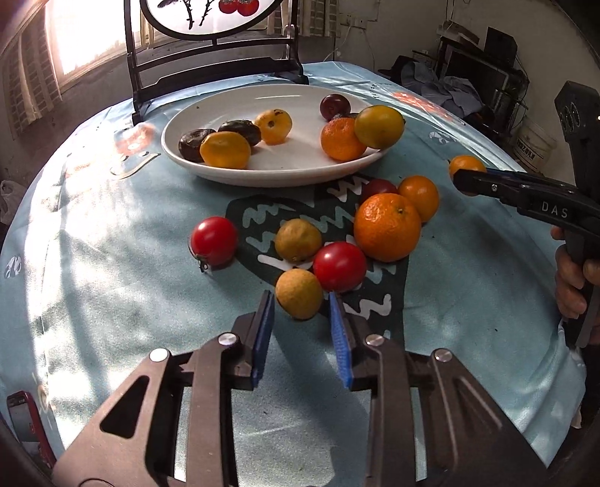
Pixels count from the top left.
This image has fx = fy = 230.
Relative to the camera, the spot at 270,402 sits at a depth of 9.4 centimeters.
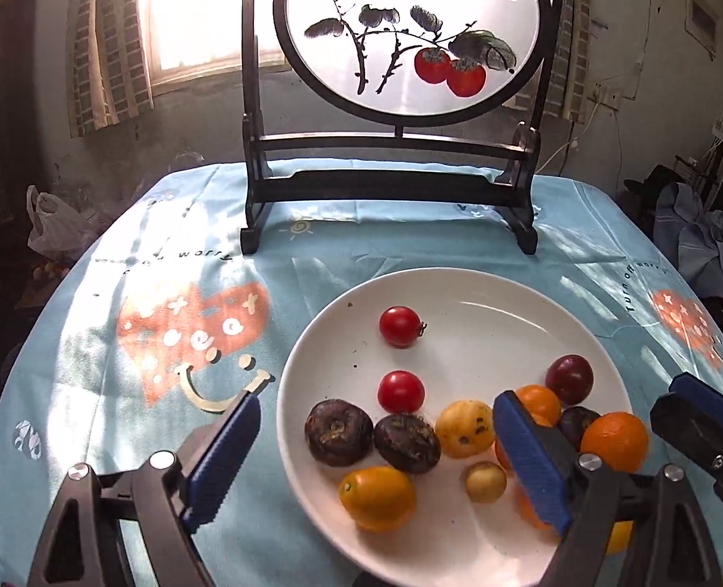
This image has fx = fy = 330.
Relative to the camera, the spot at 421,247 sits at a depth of 36.3 centimeters.
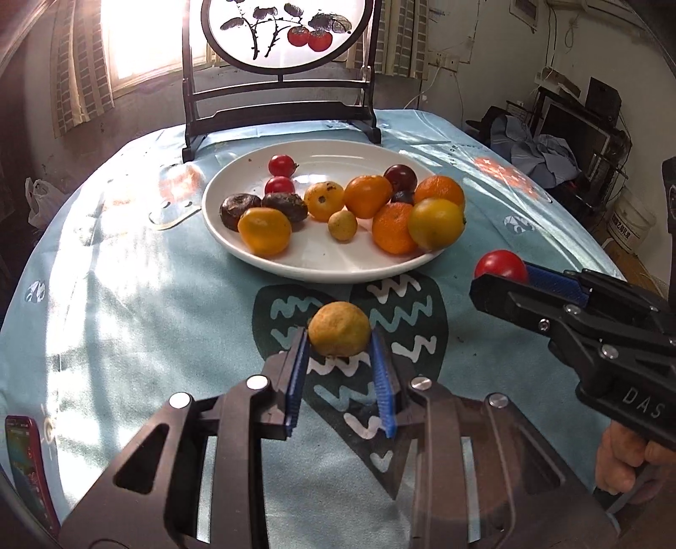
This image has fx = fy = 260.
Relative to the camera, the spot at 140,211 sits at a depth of 24.5 centimeters.
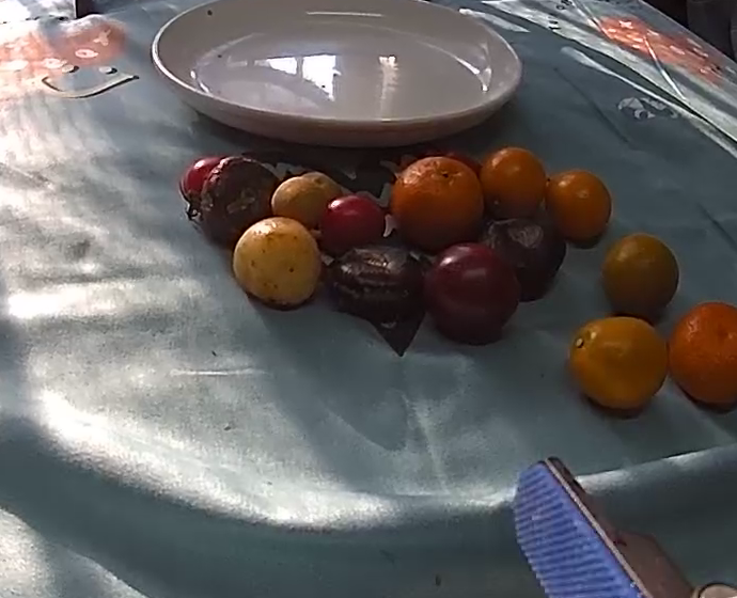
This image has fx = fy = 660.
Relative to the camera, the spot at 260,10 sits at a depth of 50.0 centimeters.
